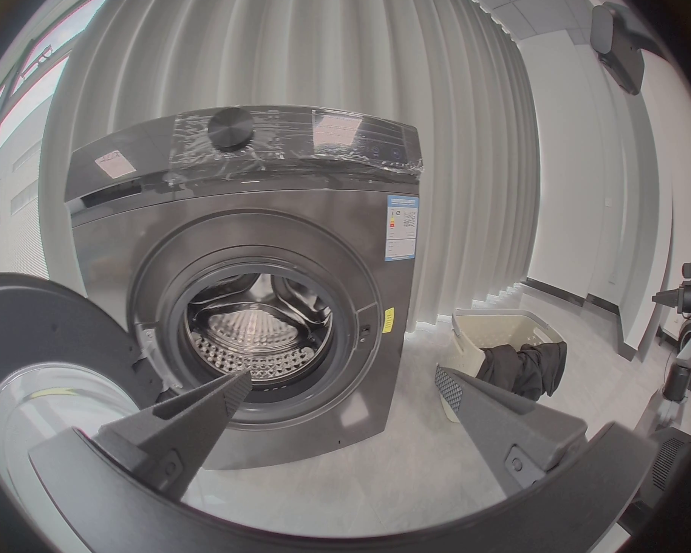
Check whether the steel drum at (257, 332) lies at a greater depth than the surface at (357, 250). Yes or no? yes
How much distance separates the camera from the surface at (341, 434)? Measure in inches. 18.0 inches
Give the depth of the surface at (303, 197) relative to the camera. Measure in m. 0.249 meters
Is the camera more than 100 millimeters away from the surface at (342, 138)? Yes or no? yes
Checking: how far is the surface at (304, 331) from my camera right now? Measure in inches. 25.7 inches
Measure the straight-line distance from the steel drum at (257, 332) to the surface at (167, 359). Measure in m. 0.334 meters
